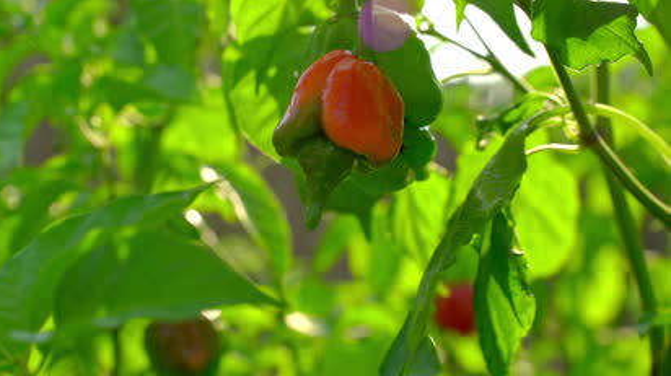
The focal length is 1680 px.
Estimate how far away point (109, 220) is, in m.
0.562
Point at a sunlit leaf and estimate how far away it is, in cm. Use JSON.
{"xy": [54, 257], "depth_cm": 56.8}
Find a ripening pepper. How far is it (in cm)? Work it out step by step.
Position in the image: (344, 109)
Endpoints: (289, 106), (403, 113)
Apparent size = √((403 − 289)² + (113 − 106)²) = 114 px
True size ≈ 3.5 cm
Depth = focal length × true size / apparent size = 1680 × 3.5 / 114 = 51.6 cm
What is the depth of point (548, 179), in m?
0.687
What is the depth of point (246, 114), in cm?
58.7
